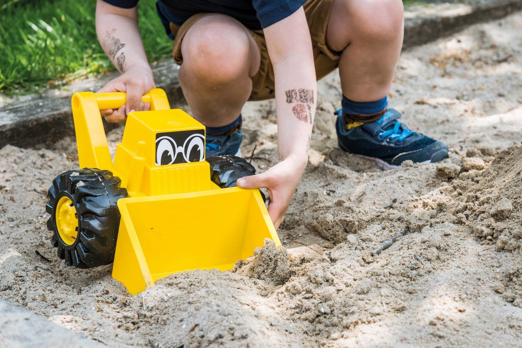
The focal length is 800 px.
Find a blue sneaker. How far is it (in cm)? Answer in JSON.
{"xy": [389, 142], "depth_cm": 132.2}
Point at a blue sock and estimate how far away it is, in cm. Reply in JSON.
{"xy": [363, 106], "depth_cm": 133.0}
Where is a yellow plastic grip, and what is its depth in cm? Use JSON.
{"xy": [95, 126], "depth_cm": 110.9}
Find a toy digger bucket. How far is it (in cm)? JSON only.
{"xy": [187, 234], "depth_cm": 104.3}
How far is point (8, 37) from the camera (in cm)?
162.1
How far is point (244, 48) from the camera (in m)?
1.196
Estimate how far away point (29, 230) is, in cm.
116.3
